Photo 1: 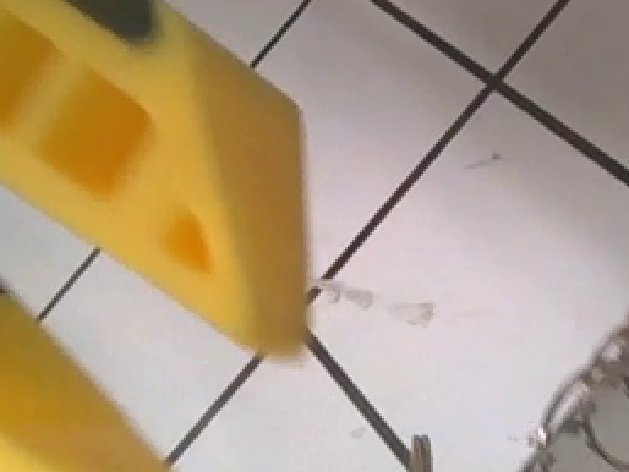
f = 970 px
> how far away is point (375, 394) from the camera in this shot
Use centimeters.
around 28.9 centimetres
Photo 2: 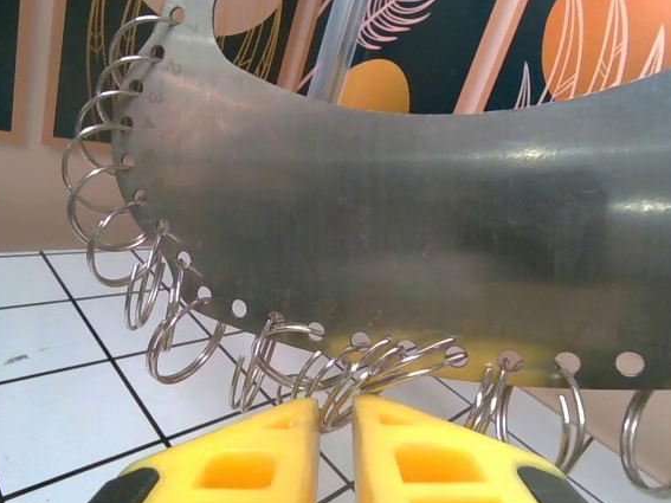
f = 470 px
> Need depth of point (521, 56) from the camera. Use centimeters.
around 58.6 centimetres
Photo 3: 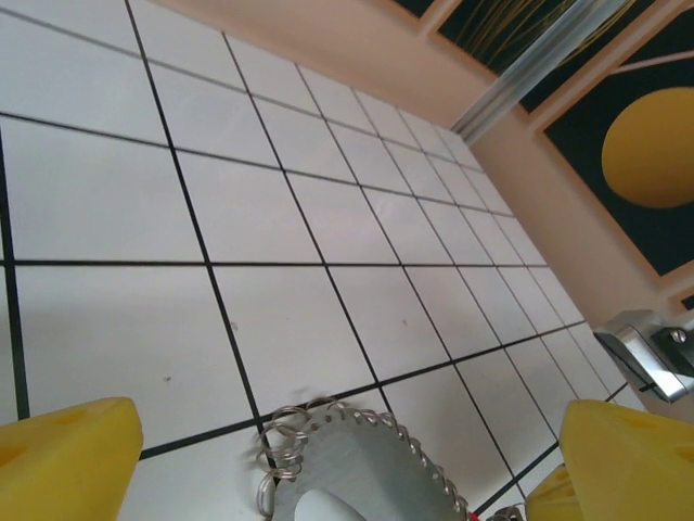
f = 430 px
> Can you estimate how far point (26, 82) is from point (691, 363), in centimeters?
around 39.4 centimetres
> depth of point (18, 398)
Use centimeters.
around 17.0 centimetres
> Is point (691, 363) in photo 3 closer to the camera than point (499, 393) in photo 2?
no
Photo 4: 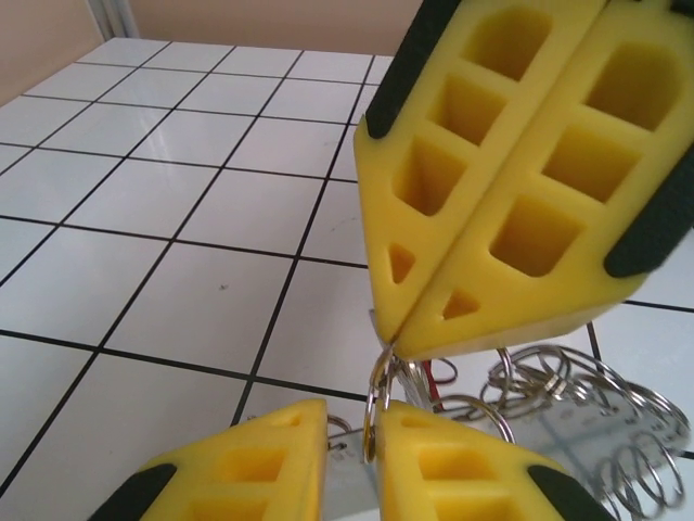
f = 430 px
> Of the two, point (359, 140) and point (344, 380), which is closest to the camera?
point (359, 140)
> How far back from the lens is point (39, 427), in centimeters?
around 23.0 centimetres
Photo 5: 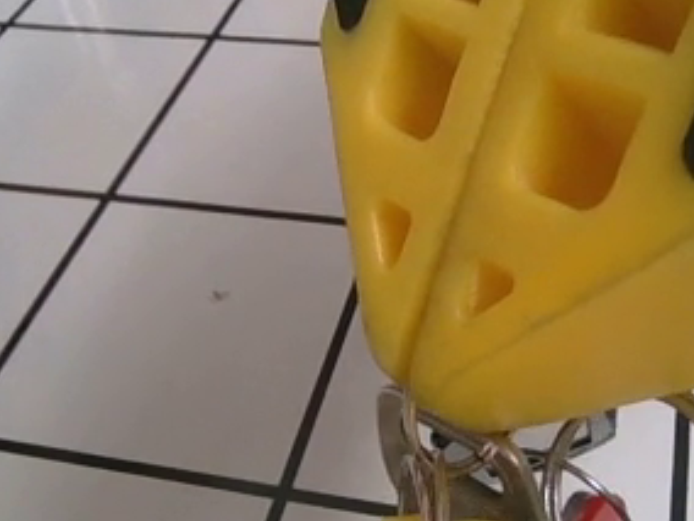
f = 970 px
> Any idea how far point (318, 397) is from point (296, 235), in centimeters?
around 6.6 centimetres
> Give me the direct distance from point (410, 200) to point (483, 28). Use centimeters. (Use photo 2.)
around 62.7 centimetres
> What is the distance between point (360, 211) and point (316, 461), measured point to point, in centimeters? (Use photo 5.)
around 17.8 centimetres
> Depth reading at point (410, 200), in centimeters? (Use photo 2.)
around 9.0 centimetres
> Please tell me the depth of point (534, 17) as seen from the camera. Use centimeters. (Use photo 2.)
around 57.2 centimetres
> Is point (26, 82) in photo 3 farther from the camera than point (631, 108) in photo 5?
yes
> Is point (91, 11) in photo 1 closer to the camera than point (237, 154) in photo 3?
yes
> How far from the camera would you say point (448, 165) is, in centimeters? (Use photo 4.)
around 7.1 centimetres
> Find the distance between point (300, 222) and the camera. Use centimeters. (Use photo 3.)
around 35.2 centimetres
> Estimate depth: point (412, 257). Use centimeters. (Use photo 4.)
around 7.2 centimetres
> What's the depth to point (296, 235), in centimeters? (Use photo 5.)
around 32.3 centimetres
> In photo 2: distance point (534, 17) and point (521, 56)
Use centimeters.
around 4.6 centimetres
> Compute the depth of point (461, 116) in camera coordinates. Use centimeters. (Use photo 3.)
around 83.0 centimetres
